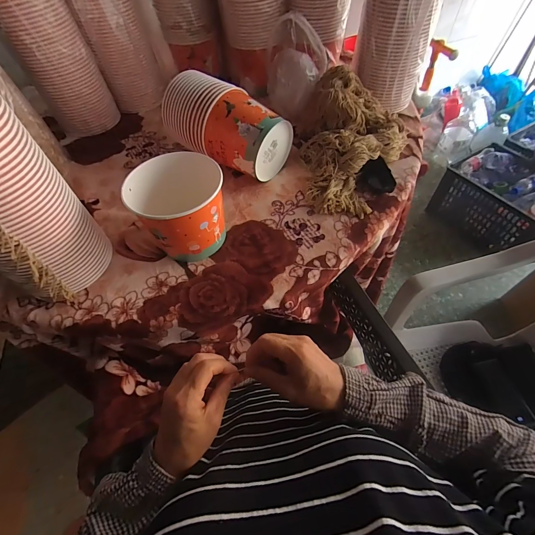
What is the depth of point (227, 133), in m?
0.578
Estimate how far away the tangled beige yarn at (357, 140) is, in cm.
64.7
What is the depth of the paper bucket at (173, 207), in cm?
53.1
